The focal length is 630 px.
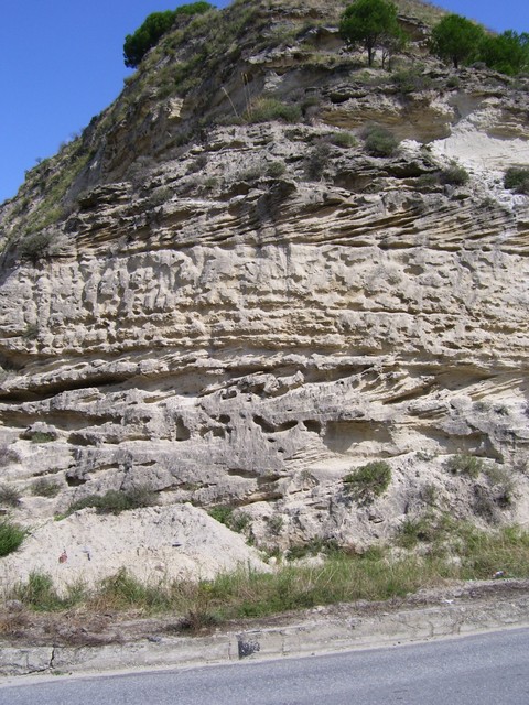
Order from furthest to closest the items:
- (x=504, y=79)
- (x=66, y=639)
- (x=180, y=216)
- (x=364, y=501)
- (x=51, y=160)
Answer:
(x=51, y=160) > (x=504, y=79) > (x=180, y=216) > (x=364, y=501) > (x=66, y=639)

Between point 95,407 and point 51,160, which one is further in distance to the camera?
point 51,160

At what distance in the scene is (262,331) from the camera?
1015 centimetres

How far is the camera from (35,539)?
8180mm

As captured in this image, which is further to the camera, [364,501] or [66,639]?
[364,501]

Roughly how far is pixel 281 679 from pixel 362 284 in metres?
6.74

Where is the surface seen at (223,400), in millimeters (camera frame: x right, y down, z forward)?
(-641, 744, 9820)

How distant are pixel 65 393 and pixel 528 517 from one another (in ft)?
24.2

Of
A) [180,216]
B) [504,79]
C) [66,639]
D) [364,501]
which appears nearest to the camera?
[66,639]

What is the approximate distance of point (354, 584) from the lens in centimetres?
671

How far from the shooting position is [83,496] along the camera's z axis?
934 centimetres

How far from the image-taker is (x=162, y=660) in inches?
216

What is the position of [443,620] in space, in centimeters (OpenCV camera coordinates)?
(172, 257, 607)

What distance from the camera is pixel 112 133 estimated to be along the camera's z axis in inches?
716

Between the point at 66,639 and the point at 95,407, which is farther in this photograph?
the point at 95,407

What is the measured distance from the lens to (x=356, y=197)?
11.1 meters

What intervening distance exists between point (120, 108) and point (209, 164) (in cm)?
998

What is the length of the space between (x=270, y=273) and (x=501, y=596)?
598 centimetres

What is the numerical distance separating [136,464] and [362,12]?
12.0 meters

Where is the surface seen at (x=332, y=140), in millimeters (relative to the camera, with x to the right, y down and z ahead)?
(1331, -4167, 12430)

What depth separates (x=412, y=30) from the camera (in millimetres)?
16609

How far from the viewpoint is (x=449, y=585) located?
22.6 feet

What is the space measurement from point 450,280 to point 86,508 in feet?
22.0
